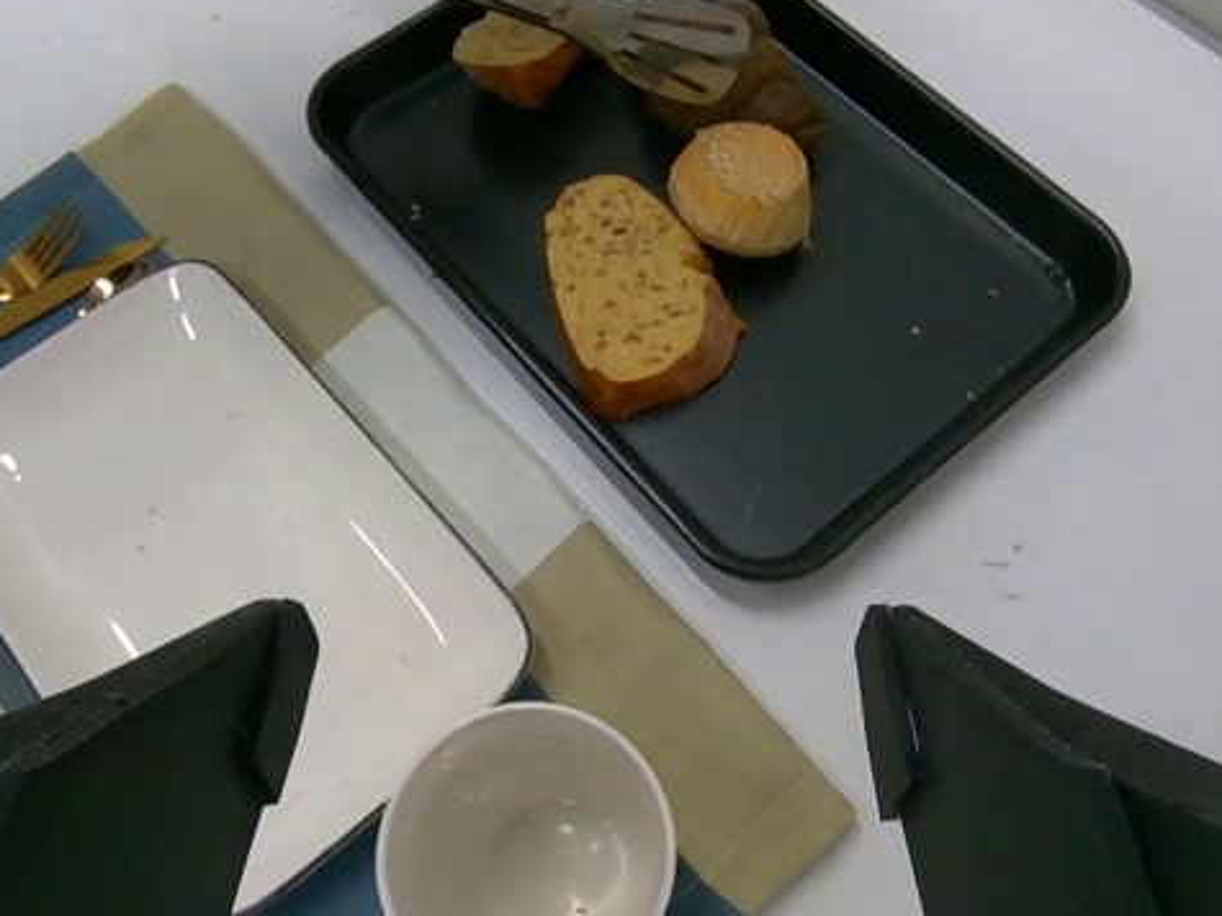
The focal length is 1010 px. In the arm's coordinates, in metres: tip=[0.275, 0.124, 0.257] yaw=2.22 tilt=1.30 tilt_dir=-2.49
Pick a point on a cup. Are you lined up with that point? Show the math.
Cup: pixel (528, 858)
Where the gripper would land, going straight down: (613, 806)
Gap right in the image ~ -0.030 m
Gap up in the image ~ -0.012 m
Image right, in the arm's axes = (cos(yaw), sin(yaw)) = (cos(2.22), sin(2.22)) = (-0.605, 0.797)
Image up, in the arm's axes = (-sin(yaw), cos(yaw)) = (-0.797, -0.605)
Move = gap right * image right + gap up * image up = -0.030 * (-0.605, 0.797) + (-0.012) * (-0.797, -0.605) = (0.028, -0.017) m
Target = tip + move = (0.275, 0.124) + (0.028, -0.017) = (0.303, 0.107) m
Distance to move = sqrt(0.028**2 + (-0.017)**2) = 0.033 m
Lined up (within 0.02 m)? 0.033 >= 0.02, so no
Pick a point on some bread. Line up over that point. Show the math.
Bread: pixel (765, 88)
Where the gripper would land, going straight down: (613, 806)
Gap right in the image ~ 0.069 m
Gap up in the image ~ 0.326 m
Image right, in the arm's axes = (cos(yaw), sin(yaw)) = (cos(2.22), sin(2.22)) = (-0.605, 0.797)
Image up, in the arm's axes = (-sin(yaw), cos(yaw)) = (-0.797, -0.605)
Move = gap right * image right + gap up * image up = 0.069 * (-0.605, 0.797) + 0.326 * (-0.797, -0.605) = (-0.302, -0.142) m
Target = tip + move = (0.275, 0.124) + (-0.302, -0.142) = (-0.027, -0.018) m
Distance to move = sqrt((-0.302)**2 + (-0.142)**2) = 0.334 m
Lined up before the move (within 0.02 m)? 0.334 >= 0.02, so no
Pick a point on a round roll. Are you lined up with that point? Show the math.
Round roll: pixel (739, 183)
Where the gripper would land, going straight down: (613, 806)
Gap right in the image ~ 0.053 m
Gap up in the image ~ 0.257 m
Image right, in the arm's axes = (cos(yaw), sin(yaw)) = (cos(2.22), sin(2.22)) = (-0.605, 0.797)
Image up, in the arm's axes = (-sin(yaw), cos(yaw)) = (-0.797, -0.605)
Move = gap right * image right + gap up * image up = 0.053 * (-0.605, 0.797) + 0.257 * (-0.797, -0.605) = (-0.237, -0.113) m
Target = tip + move = (0.275, 0.124) + (-0.237, -0.113) = (0.038, 0.011) m
Distance to move = sqrt((-0.237)**2 + (-0.113)**2) = 0.263 m
Lined up (within 0.02 m)? 0.263 >= 0.02, so no
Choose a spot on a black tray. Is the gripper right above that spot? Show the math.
Black tray: pixel (930, 299)
Where the gripper would land, going straight down: (613, 806)
Gap right in the image ~ 0.140 m
Gap up in the image ~ 0.226 m
Image right, in the arm's axes = (cos(yaw), sin(yaw)) = (cos(2.22), sin(2.22)) = (-0.605, 0.797)
Image up, in the arm's axes = (-sin(yaw), cos(yaw)) = (-0.797, -0.605)
Move = gap right * image right + gap up * image up = 0.140 * (-0.605, 0.797) + 0.226 * (-0.797, -0.605) = (-0.265, -0.025) m
Target = tip + move = (0.275, 0.124) + (-0.265, -0.025) = (0.010, 0.099) m
Distance to move = sqrt((-0.265)**2 + (-0.025)**2) = 0.266 m
Lined up (within 0.02 m)? 0.266 >= 0.02, so no
